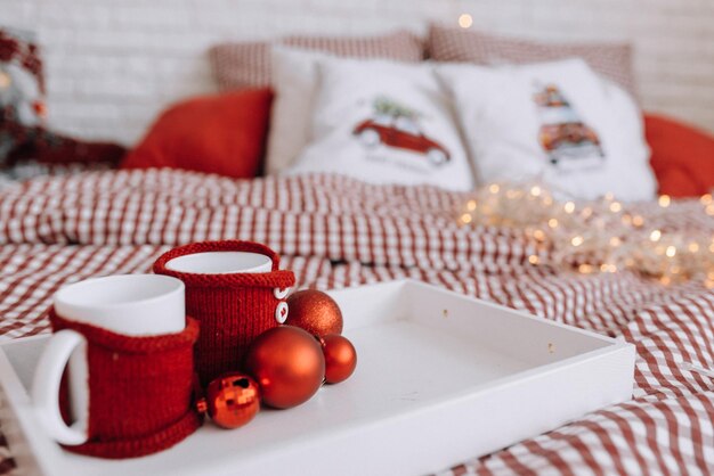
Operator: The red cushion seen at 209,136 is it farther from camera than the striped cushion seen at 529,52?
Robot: no
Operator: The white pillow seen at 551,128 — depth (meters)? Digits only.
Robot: 2.03
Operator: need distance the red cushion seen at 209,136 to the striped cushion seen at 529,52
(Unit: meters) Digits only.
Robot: 0.78
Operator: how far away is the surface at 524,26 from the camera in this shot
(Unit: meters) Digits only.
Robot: 2.71
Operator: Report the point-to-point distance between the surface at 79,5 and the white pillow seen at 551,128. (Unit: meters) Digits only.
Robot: 1.08
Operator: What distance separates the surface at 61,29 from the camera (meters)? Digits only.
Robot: 2.35
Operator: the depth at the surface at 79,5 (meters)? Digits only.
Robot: 2.35
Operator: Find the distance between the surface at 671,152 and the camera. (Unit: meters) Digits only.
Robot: 2.27
